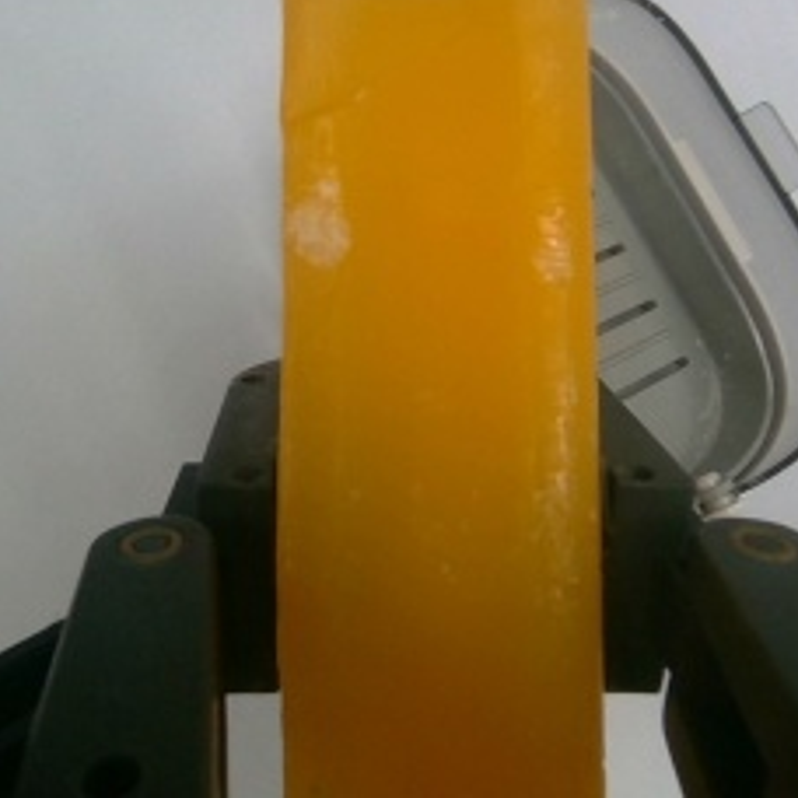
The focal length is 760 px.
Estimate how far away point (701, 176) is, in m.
0.181
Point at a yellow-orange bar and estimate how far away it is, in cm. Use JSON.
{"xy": [442, 680], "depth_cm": 6.9}
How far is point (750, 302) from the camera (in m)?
0.181
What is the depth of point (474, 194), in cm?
7.0
